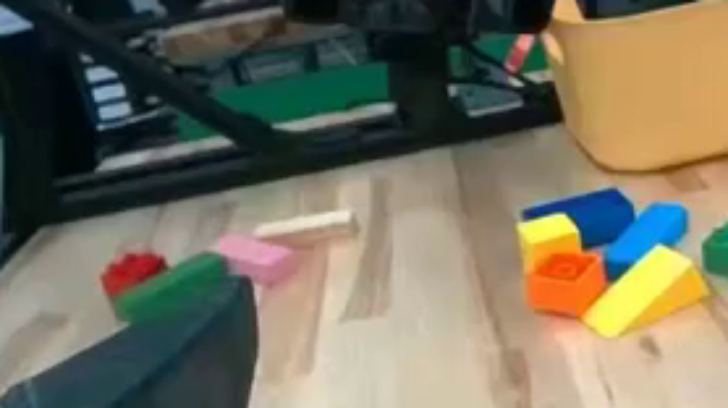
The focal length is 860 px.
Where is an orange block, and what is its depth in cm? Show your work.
Pixel: (566, 281)
Edges: (527, 283), (606, 283)
Apparent size = 606 - 527 = 79 px
Physical size: about 4.2 cm
Distance = focal length * physical size / apparent size = 860 * 4.2 / 79 = 45.7 cm
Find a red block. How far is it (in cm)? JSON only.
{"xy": [137, 268], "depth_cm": 58.3}
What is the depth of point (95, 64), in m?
0.749
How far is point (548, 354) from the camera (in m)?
0.428
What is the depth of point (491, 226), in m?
0.587
